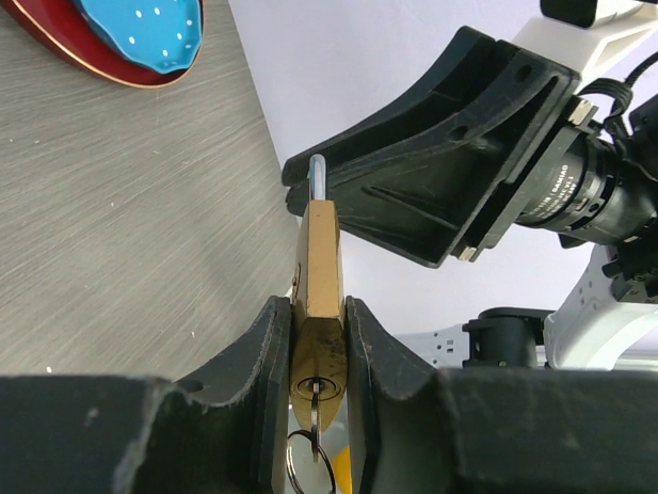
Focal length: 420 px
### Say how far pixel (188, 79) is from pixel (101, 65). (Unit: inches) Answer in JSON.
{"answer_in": 6.0}

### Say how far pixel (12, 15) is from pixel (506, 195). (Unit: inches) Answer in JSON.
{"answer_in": 17.1}

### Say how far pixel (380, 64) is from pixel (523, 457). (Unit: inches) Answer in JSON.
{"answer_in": 28.9}

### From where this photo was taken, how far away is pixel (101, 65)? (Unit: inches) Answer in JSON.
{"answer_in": 16.9}

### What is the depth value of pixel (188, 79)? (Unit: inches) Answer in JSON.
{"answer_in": 22.4}

